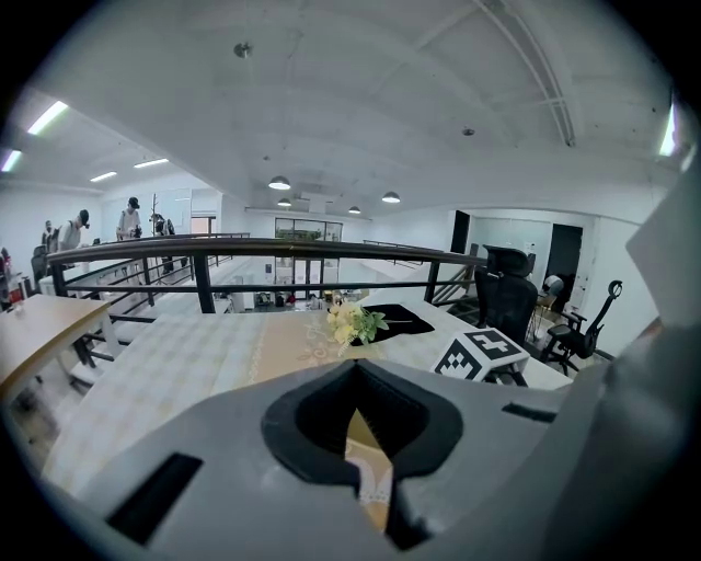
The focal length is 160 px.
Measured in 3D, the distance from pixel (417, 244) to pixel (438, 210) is 50.9 in.
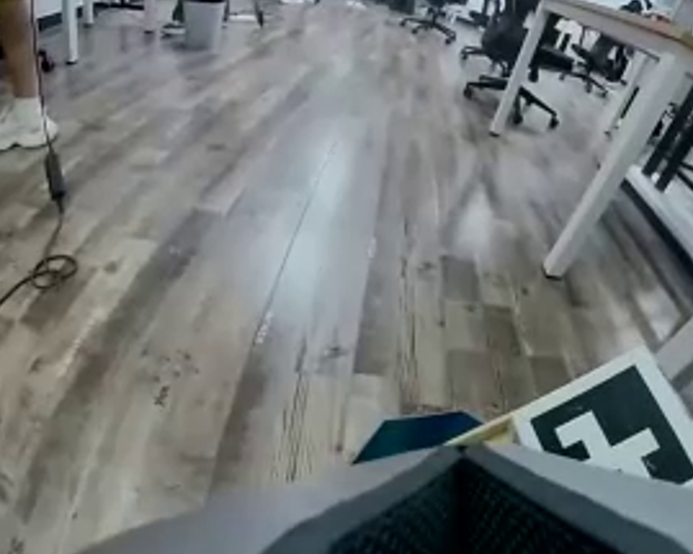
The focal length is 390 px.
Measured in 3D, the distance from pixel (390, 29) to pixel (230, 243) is 148.4 in.
